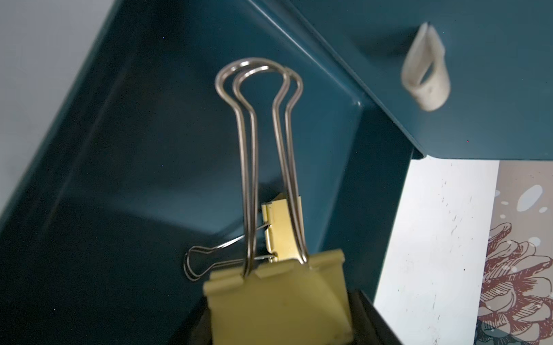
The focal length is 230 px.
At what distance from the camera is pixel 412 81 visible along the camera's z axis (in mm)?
73

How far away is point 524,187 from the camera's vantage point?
20.23 inches

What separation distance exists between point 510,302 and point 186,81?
0.728m

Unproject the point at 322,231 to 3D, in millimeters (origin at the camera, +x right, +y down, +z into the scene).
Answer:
(41, 49, 204)

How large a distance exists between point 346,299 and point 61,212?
13.3 centimetres

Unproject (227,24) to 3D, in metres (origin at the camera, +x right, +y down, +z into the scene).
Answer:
(-0.031, -0.089, 0.147)

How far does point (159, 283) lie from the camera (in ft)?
0.454

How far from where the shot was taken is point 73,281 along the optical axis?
11.8cm

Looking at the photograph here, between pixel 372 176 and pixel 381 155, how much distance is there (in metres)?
0.018

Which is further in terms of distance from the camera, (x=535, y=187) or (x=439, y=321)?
(x=535, y=187)

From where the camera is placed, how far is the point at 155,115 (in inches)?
5.14

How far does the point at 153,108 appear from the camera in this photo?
13.0cm

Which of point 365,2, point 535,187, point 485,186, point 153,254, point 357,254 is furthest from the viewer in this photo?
point 535,187

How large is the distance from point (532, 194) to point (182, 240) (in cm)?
73.3

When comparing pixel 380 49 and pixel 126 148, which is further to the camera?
pixel 126 148

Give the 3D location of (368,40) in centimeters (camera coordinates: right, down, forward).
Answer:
(3.6, -4.8, 8.7)

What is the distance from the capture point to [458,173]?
0.380 metres

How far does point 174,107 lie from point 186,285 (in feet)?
0.336

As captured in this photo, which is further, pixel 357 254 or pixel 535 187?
pixel 535 187

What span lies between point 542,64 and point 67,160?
19.0 cm

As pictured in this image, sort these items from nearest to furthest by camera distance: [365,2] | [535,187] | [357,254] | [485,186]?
1. [365,2]
2. [357,254]
3. [485,186]
4. [535,187]

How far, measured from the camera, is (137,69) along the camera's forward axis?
0.125m

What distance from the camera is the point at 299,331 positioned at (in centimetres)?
7.8
